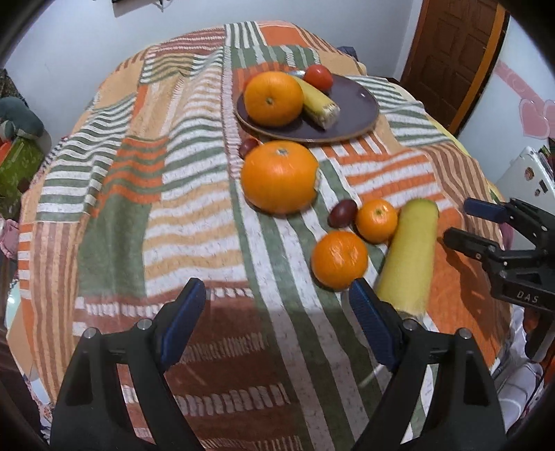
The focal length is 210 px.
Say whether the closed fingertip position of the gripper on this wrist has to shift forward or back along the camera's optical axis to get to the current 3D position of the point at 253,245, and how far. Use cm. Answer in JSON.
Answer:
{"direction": "forward", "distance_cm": 2.5}

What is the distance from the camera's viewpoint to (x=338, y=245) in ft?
0.406

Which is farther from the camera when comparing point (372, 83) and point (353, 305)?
point (372, 83)

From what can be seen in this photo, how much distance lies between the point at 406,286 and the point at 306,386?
0.082 meters

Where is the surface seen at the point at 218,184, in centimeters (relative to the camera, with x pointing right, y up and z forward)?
(-5.5, 3.7, 19.0)

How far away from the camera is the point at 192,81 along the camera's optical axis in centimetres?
31.0

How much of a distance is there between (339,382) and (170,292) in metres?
0.125

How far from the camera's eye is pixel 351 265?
11.9 centimetres

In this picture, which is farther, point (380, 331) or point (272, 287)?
point (272, 287)

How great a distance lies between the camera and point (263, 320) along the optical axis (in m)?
0.116

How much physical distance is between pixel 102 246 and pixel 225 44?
491mm

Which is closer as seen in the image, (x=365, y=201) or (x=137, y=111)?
(x=365, y=201)

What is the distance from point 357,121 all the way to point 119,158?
29.7 centimetres

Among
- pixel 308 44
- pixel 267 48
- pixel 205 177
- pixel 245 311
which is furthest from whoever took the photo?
pixel 308 44

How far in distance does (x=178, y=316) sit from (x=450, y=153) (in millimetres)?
328

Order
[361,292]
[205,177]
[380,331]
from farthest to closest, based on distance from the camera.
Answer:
[205,177]
[361,292]
[380,331]

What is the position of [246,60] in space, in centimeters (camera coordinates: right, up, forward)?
(-6.7, 34.2, 34.7)

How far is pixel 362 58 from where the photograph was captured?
1346 mm

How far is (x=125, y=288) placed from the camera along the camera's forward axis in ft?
0.417

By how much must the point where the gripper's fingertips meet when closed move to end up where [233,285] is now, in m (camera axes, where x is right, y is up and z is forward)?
(-0.029, -0.006, 0.003)

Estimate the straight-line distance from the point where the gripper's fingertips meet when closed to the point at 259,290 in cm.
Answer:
1.6

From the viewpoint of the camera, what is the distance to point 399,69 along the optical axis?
147.6cm

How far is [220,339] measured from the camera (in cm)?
11.2

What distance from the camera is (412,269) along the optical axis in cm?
11.2

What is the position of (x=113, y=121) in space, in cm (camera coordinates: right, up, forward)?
(-30.5, 18.8, 27.1)

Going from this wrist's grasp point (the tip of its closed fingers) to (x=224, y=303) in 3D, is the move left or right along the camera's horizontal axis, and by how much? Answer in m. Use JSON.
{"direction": "left", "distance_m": 0.033}

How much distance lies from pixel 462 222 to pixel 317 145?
18.2 cm
